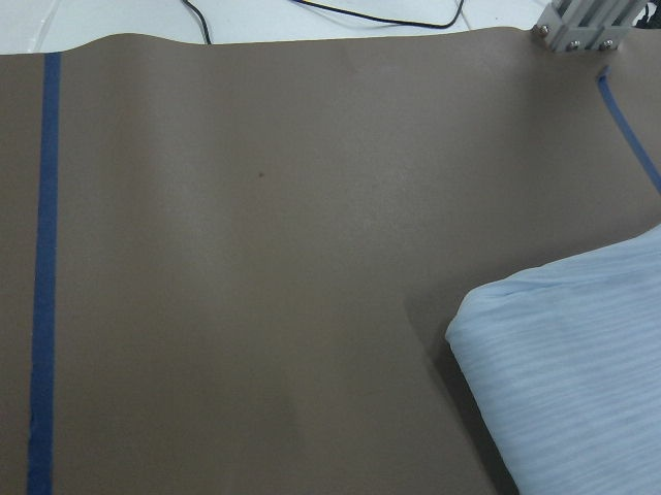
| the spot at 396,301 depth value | 27 centimetres. |
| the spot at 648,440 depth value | 25 centimetres. |
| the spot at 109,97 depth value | 31 centimetres. |
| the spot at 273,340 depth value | 25 centimetres. |
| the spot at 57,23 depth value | 47 centimetres. |
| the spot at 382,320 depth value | 26 centimetres. |
